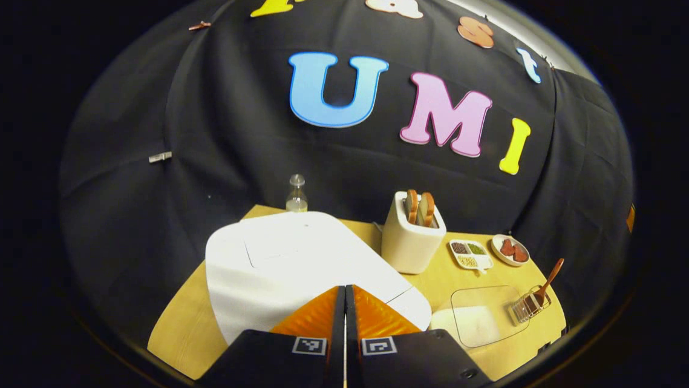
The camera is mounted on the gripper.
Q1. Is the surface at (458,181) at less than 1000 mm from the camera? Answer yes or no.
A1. yes

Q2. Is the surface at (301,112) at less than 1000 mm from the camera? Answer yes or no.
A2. yes

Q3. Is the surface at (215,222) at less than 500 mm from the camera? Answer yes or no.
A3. no

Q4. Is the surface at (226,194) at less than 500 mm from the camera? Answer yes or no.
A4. no

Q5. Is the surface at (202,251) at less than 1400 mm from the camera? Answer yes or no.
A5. yes

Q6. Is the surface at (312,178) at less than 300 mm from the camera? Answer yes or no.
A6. no

